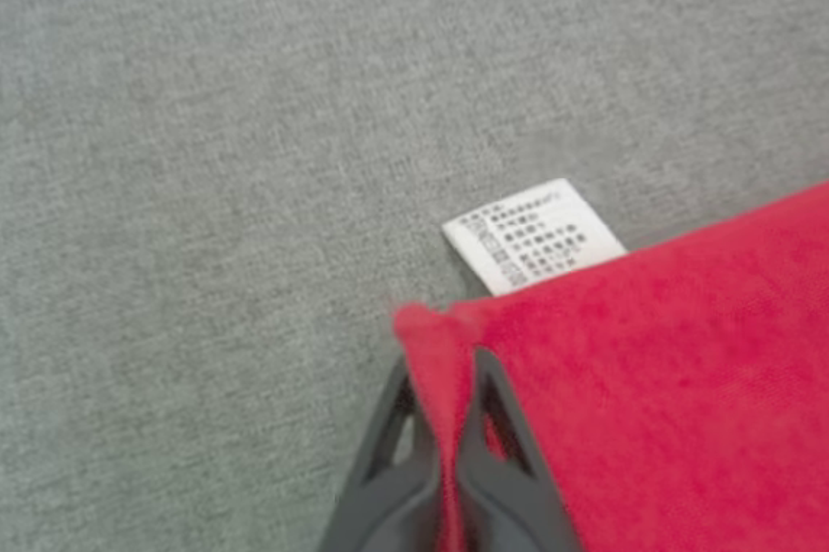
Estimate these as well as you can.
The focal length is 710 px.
From the camera, how far is the white care label at x=532, y=233? Reply in plain English. About 130 mm from the camera.
What is the real-world size of the white care label at x=532, y=233 at its longest? Reply in plain English. close to 27 mm
